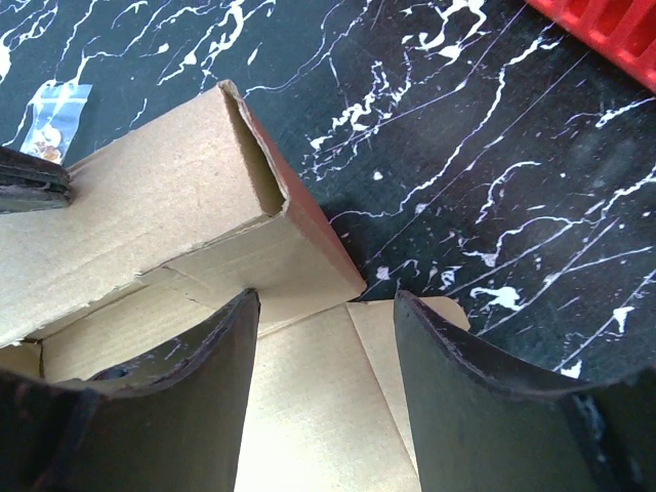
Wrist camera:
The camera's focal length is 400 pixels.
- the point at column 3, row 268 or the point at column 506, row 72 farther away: the point at column 506, row 72
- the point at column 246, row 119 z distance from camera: 12.1 cm
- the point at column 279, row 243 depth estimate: 12.1 cm
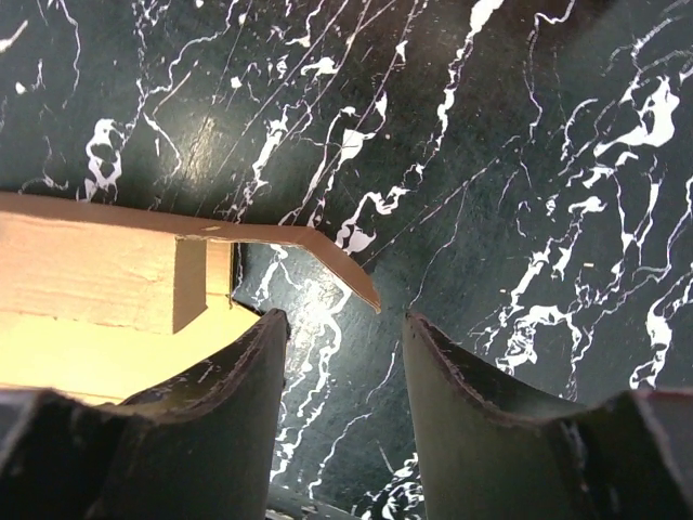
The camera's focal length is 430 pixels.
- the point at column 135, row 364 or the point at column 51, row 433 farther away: the point at column 135, row 364
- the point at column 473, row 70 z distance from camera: 25.5 cm
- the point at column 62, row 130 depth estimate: 26.8 cm
